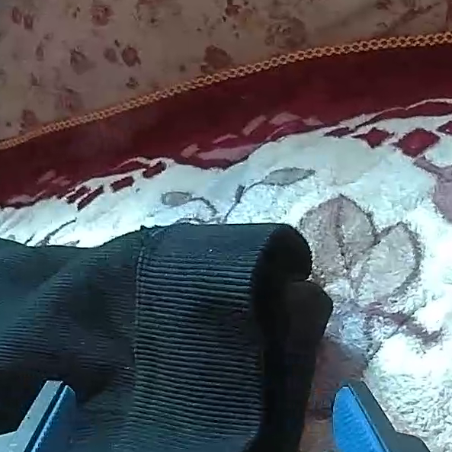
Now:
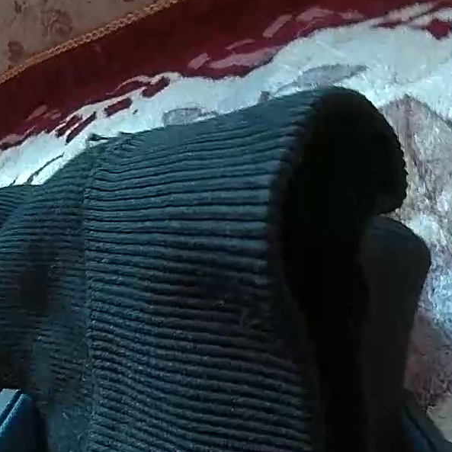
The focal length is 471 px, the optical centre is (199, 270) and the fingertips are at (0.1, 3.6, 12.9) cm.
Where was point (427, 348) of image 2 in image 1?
[336, 360]
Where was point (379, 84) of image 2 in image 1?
[322, 186]
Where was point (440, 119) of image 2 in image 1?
[362, 212]
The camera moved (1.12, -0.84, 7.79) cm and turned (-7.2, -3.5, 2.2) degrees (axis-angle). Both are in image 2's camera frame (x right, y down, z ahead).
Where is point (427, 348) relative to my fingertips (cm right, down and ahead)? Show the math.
Same point in image 1: (336, 360)
Lens distortion: too large to triangulate
Depth ≈ 11.1 cm
Right of the camera ≈ 5.9 cm
Down from the camera ≈ 2.0 cm
Offset = (right, down, depth) − fingertips = (5.9, 2.0, 11.1) − (0.1, 3.6, 12.9) = (5.8, -1.6, -1.8) cm
Would the fingertips close on that exact spot? no
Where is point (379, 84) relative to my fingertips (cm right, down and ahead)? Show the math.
Same point in image 1: (322, 186)
Lens distortion: too large to triangulate
Depth ≈ 17.0 cm
Right of the camera ≈ 7.3 cm
Down from the camera ≈ -7.5 cm
Offset = (right, down, depth) − fingertips = (7.3, -7.5, 17.0) − (0.1, 3.6, 12.9) = (7.2, -11.1, 4.1) cm
Would the fingertips close on that exact spot? no
